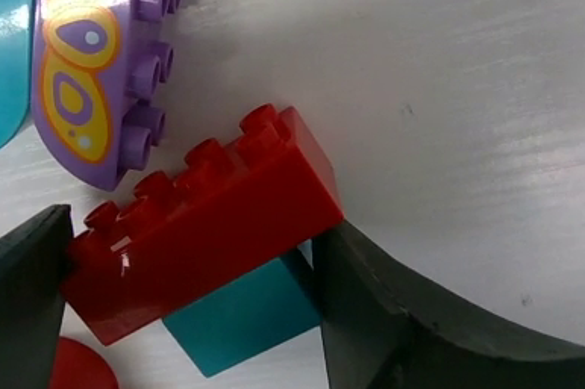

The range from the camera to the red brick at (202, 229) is 12.2 centimetres.
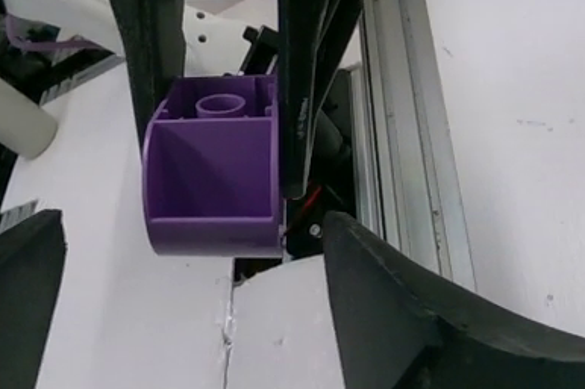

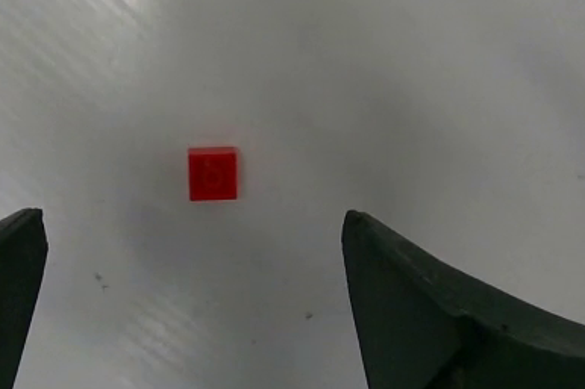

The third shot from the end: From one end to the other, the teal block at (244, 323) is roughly 3.3 centimetres.
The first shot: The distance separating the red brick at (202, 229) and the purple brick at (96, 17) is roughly 4.7 centimetres.
